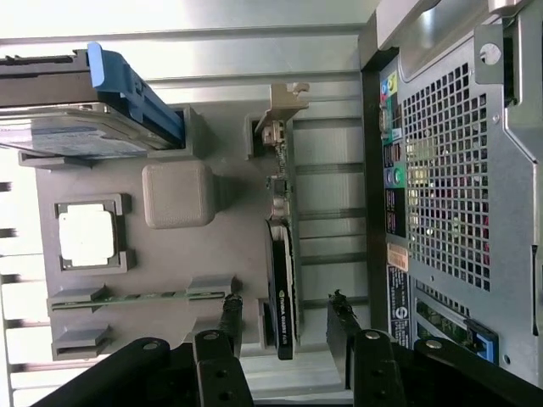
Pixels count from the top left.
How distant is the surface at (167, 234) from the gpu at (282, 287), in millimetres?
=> 122 mm.
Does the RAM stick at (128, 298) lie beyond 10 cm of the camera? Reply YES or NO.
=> YES.
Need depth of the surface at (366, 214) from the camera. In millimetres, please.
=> 278 mm.
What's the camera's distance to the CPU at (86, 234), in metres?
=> 0.265 m.
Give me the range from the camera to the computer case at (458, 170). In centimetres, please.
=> 17.3 cm.
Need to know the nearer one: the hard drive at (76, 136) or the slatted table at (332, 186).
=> The hard drive.
